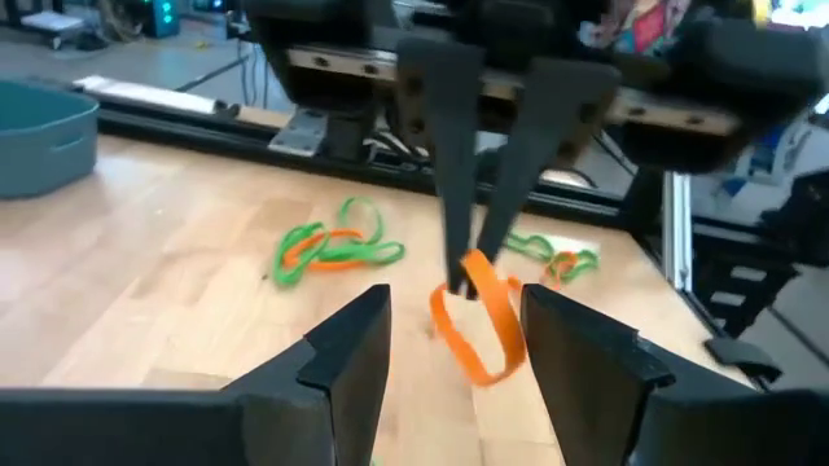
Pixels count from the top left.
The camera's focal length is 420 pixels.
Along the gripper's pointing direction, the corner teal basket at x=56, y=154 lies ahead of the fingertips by 241 mm.
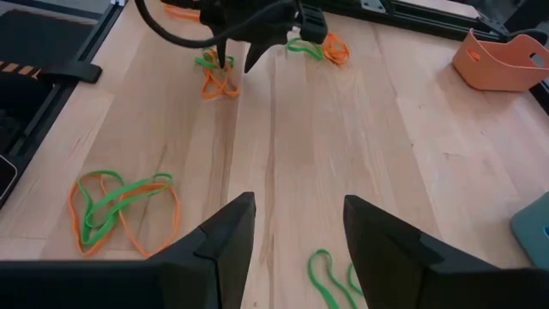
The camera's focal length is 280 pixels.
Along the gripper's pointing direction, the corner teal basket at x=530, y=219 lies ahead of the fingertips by 163 mm.
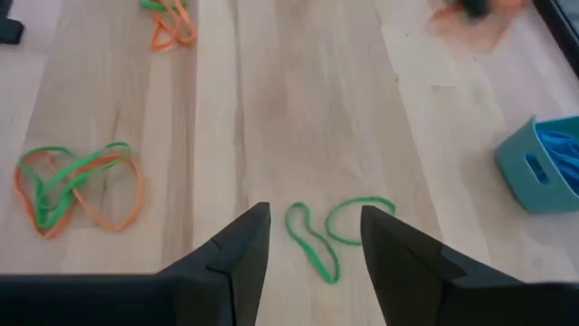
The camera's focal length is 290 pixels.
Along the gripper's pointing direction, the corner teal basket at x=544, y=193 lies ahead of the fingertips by 162 mm.
